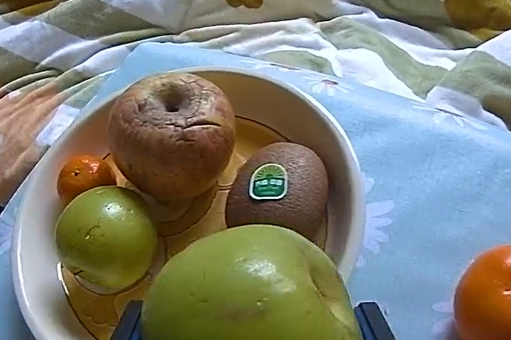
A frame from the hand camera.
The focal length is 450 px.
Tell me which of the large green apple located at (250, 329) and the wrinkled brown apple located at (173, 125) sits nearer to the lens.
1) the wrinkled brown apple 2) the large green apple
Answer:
2
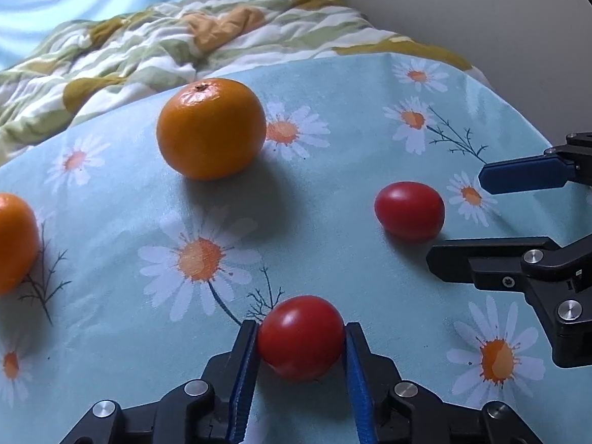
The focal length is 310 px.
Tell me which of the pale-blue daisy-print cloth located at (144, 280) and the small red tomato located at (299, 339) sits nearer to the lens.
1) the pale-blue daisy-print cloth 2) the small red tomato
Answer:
2
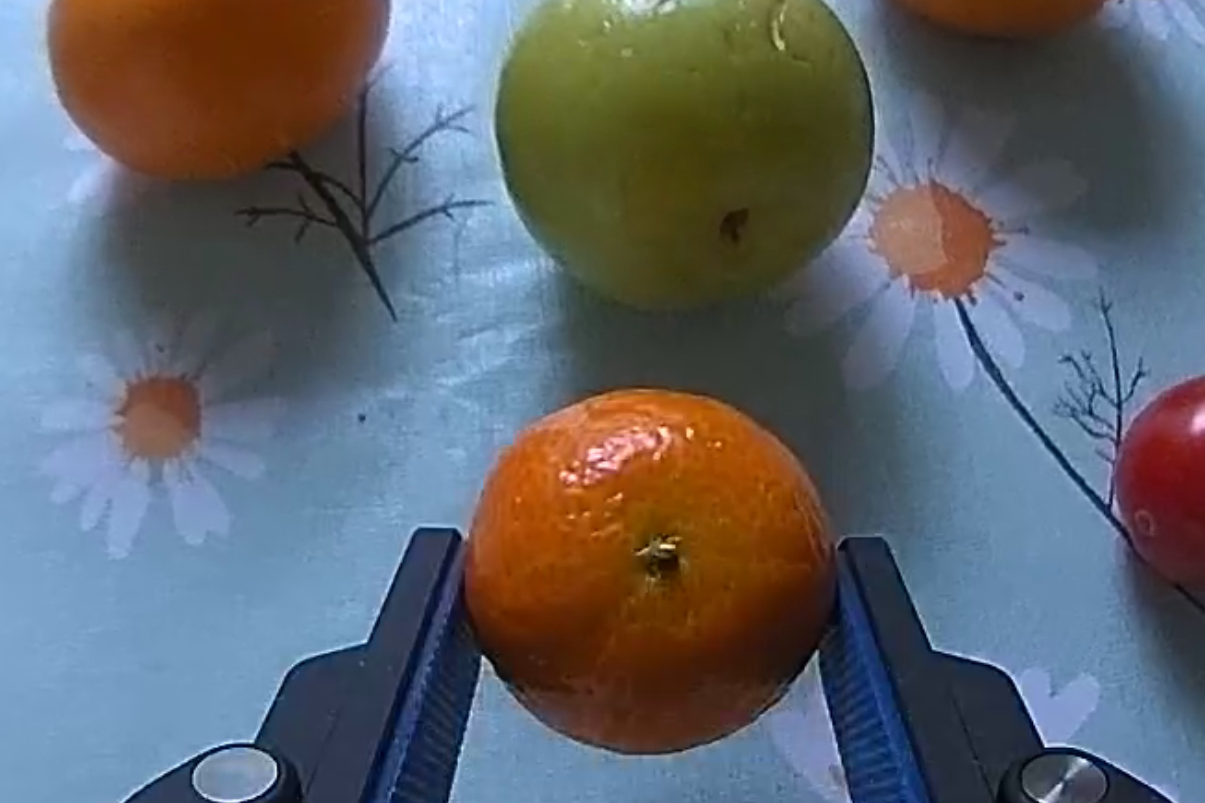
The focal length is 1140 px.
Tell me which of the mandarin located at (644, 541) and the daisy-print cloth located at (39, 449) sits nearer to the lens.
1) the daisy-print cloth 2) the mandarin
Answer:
2
